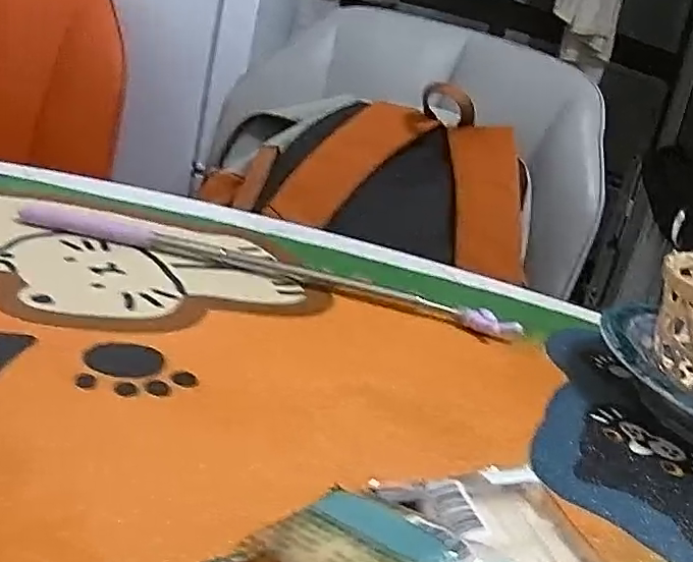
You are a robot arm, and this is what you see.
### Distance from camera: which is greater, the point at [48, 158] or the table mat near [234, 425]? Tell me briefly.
the point at [48, 158]

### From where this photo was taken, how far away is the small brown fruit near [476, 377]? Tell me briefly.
I'd need a view that shows the small brown fruit, and this one doesn't.

